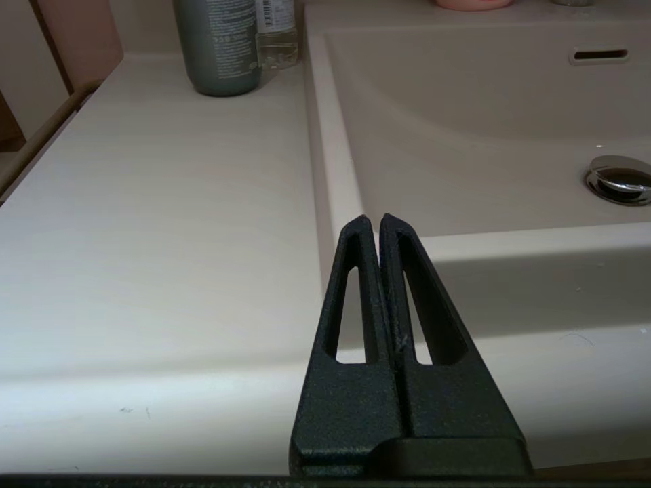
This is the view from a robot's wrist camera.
Q1. How far apart are pixel x=41, y=285 and pixel x=82, y=361 in real space, point to point, in mm? Roughly is fine. Answer in JSON.
A1. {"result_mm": 68}

Q2. Which of these is closer to the viewer: pixel x=41, y=285 or pixel x=483, y=166? Answer in JSON.
A2. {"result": "pixel x=41, y=285"}

Q3. How far apart are pixel x=196, y=65 and pixel x=483, y=166 in real space, point to point, in mm? Roughly is fine. Answer in JSON.
A3. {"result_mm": 301}

Q4. i need the depth for pixel x=550, y=245
(in mm) Roughly is fine. Answer in JSON.
A4. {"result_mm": 181}

